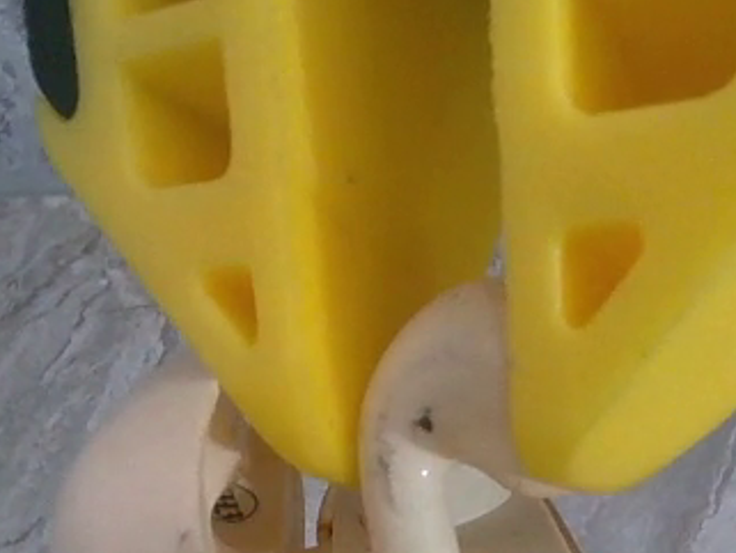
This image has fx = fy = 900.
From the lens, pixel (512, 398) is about 0.05 metres away.
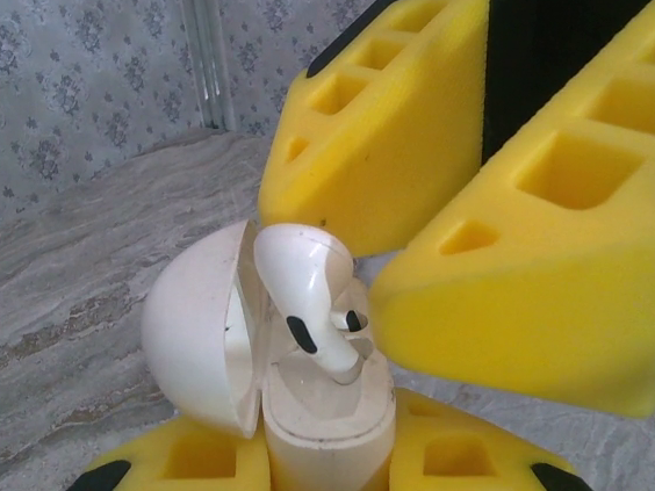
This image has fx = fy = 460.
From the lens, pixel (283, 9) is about 0.64 metres away.
